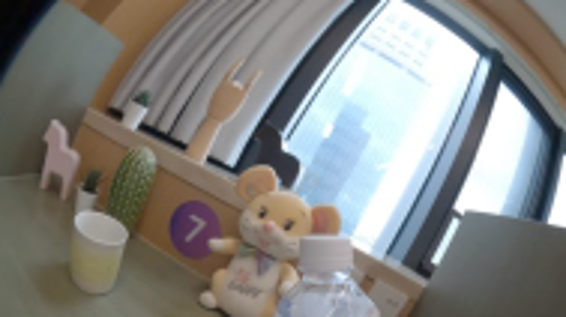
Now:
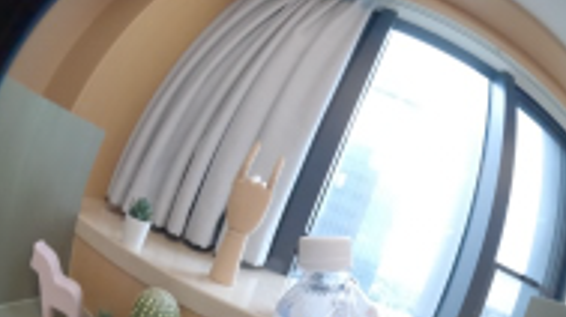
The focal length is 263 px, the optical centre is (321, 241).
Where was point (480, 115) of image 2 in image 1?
[462, 81]
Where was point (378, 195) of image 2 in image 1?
[349, 129]
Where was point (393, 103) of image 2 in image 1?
[378, 54]
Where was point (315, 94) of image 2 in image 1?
[304, 34]
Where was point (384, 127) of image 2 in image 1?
[365, 72]
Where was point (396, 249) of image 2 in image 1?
[359, 180]
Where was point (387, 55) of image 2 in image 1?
[382, 15]
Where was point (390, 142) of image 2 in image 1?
[368, 86]
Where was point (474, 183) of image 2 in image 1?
[444, 138]
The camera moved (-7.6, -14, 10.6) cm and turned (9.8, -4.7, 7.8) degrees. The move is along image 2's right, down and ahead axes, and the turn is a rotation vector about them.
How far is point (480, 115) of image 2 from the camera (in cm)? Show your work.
Match in image 1: (462, 81)
Lens distortion: too large to triangulate
Depth by eye ~ 109.6 cm
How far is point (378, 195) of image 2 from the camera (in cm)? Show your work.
Match in image 1: (349, 129)
Lens distortion: too large to triangulate
Depth by eye ~ 106.0 cm
